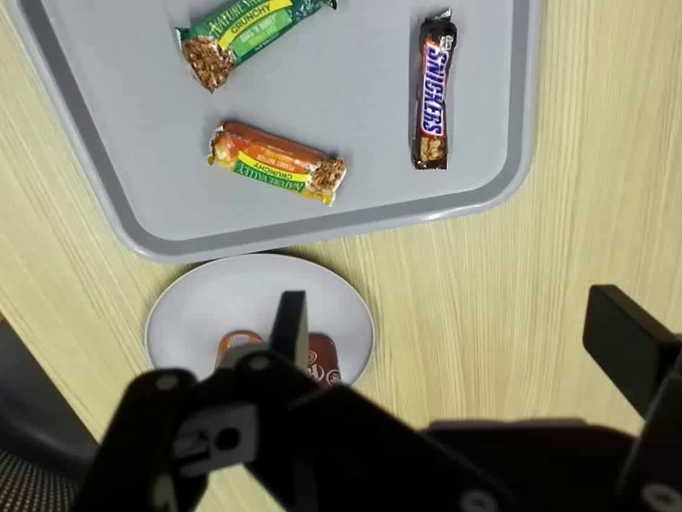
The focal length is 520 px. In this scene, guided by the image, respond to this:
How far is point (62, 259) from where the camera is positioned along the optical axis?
54.0 centimetres

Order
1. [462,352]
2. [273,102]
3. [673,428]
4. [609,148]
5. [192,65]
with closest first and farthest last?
[673,428]
[192,65]
[273,102]
[609,148]
[462,352]

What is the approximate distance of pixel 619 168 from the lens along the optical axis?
0.538 meters

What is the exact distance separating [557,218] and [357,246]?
0.724ft

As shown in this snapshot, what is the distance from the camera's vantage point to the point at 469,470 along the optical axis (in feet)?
0.250

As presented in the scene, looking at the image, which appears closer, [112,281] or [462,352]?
[112,281]

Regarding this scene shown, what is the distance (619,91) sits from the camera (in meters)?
0.490

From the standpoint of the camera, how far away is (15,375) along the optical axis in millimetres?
1007

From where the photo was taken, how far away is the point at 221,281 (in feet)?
1.864

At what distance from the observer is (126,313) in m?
0.584

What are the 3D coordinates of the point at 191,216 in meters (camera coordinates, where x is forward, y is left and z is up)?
(0.523, 0.150, 0.039)

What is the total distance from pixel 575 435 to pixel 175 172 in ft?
1.513

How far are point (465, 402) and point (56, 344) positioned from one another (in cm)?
52.8

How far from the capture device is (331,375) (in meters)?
0.595

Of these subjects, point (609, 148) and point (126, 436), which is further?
point (609, 148)

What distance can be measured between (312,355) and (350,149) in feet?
0.785

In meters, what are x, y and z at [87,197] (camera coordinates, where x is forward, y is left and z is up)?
(0.504, 0.243, 0.056)

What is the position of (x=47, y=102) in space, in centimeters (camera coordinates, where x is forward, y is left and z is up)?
(45.1, 25.2, 13.2)

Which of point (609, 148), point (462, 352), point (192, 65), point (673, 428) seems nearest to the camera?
point (673, 428)

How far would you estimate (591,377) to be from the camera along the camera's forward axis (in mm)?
724

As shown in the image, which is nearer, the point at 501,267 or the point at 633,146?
the point at 633,146

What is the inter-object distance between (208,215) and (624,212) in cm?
44.8

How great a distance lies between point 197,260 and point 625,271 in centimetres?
49.4
